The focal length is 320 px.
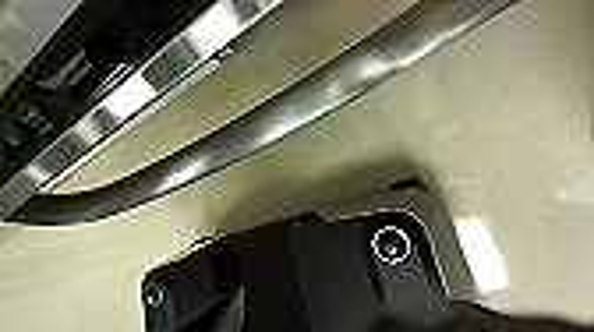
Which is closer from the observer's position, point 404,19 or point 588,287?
point 404,19

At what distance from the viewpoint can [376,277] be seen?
48.9 centimetres

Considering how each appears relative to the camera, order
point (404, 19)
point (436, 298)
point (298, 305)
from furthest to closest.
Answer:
1. point (298, 305)
2. point (436, 298)
3. point (404, 19)

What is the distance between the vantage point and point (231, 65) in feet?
3.148

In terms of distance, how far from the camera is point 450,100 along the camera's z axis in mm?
711

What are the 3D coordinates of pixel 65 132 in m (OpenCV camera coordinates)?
(-0.231, -0.034, 0.320)

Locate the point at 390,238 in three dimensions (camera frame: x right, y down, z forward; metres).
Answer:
(0.142, 0.109, 0.480)

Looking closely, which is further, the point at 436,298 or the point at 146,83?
the point at 436,298

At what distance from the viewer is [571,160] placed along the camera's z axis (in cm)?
62.2

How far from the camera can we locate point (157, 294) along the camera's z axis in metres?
0.703

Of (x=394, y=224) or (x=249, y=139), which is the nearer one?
(x=249, y=139)

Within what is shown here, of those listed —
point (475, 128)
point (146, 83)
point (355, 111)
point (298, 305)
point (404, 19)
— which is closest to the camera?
point (404, 19)

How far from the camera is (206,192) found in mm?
1016

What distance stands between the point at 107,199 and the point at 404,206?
39.8cm

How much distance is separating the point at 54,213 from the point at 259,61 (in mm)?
726

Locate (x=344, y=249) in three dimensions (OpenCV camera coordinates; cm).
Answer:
(7.9, 13.5, 51.9)

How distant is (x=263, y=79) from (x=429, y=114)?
456 millimetres

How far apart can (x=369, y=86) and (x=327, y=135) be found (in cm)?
66.0

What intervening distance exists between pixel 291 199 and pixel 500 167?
497 mm

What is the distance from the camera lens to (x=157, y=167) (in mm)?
249

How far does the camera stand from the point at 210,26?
26.2cm

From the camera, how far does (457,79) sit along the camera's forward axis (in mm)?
703

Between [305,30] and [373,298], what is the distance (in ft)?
2.222
